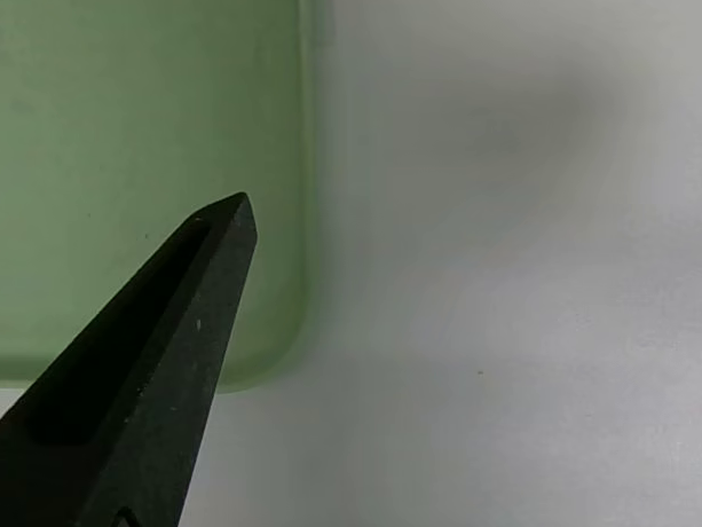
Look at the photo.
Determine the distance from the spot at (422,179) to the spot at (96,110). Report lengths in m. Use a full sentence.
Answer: The direct distance between the spot at (422,179) and the spot at (96,110) works out to 0.109 m.
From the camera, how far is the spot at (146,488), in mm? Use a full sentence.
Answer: Seen from the camera, the spot at (146,488) lies at a depth of 89 mm.
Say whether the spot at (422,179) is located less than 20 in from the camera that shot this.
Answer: Yes
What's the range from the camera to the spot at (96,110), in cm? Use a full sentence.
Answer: From where the picture was taken, the spot at (96,110) is about 25.9 cm away.
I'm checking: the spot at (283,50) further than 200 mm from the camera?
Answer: Yes
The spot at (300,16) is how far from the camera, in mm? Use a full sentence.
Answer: The camera is separated from the spot at (300,16) by 241 mm.
